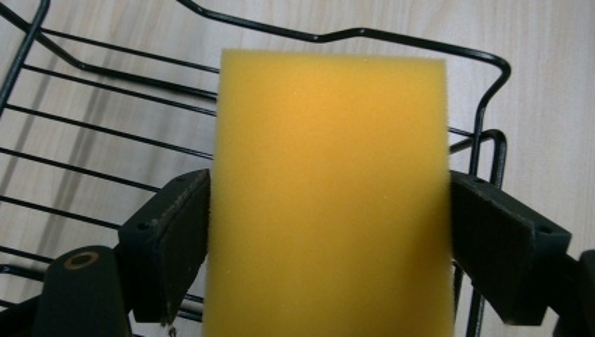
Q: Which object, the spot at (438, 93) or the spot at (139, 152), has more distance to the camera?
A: I think the spot at (139, 152).
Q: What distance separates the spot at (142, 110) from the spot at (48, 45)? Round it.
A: It comes to 2 inches.
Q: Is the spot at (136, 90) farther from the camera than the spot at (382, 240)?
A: yes
